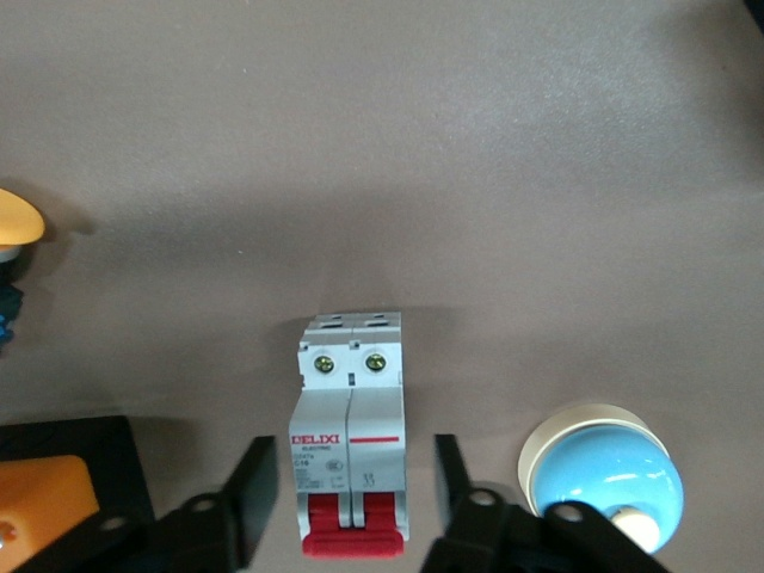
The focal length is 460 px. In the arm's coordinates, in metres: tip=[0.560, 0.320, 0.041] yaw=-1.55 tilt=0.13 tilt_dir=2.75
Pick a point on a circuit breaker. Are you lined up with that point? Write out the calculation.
Circuit breaker: at (351, 430)
Where the gripper would land: (354, 456)
Offset right in the picture ≈ 0.002 m
Offset up in the picture ≈ 0.021 m
Picture right, in the arm's axes = (cos(yaw), sin(yaw)) = (cos(-1.55), sin(-1.55)) = (0.021, -1.000)
Picture up, in the arm's axes = (-sin(yaw), cos(yaw)) = (1.000, 0.021)
Move = offset right × picture right + offset up × picture up = 0.002 × (0.021, -1.000) + 0.021 × (1.000, 0.021) = (0.021, -0.002) m
Goal = tip + move = (0.560, 0.320) + (0.021, -0.002) = (0.581, 0.318) m
Distance to move = √(0.021² + (-0.002)²) = 0.021 m
Lined up (within 0.02 m)? 0.021 ≥ 0.02, so no
